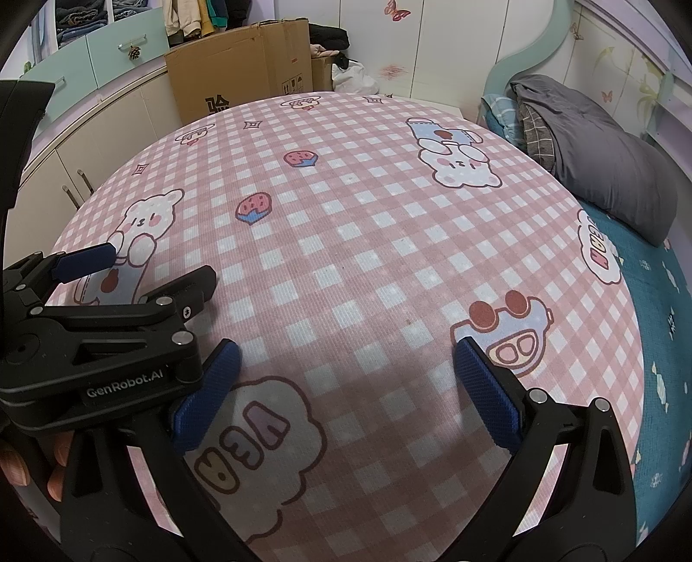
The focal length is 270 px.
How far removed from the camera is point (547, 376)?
10.0cm

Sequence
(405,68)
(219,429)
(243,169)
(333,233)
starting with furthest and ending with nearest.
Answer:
(405,68) → (243,169) → (333,233) → (219,429)

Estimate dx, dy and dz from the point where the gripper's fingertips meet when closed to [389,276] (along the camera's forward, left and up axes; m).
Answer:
(0.009, -0.021, 0.031)

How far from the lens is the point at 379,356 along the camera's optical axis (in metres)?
0.113

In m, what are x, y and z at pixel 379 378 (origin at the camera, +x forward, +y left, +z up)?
(0.107, -0.014, -0.048)

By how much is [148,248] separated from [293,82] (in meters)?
0.851

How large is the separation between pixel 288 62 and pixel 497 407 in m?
0.954

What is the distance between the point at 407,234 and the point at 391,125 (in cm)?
16.0

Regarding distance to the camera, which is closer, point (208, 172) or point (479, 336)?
point (479, 336)

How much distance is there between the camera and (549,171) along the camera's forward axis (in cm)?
63.6

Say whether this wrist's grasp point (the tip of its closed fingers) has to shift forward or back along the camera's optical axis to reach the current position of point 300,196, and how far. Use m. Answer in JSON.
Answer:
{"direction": "forward", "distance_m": 0.047}

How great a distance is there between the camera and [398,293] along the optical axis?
0.132 m

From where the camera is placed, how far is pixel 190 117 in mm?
756

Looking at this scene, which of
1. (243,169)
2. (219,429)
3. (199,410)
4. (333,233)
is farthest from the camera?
(243,169)

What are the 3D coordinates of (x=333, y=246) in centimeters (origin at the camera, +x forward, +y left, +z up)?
(15.0, 0.8, 1.1)

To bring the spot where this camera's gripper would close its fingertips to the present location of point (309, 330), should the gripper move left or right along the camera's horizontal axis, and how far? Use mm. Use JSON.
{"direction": "left", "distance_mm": 19}

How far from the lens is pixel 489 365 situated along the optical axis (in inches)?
3.24

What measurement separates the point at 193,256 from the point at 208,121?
24.3 centimetres

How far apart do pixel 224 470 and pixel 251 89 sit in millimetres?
892

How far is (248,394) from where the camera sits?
0.101m

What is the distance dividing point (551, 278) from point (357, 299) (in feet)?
0.420

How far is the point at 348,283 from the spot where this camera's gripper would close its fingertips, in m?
0.029

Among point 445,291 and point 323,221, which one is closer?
point 445,291

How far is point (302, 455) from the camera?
0.086m

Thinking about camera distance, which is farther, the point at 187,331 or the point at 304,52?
the point at 304,52

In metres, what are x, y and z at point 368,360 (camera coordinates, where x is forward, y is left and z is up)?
(0.112, -0.009, -0.041)

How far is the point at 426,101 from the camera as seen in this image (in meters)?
1.153
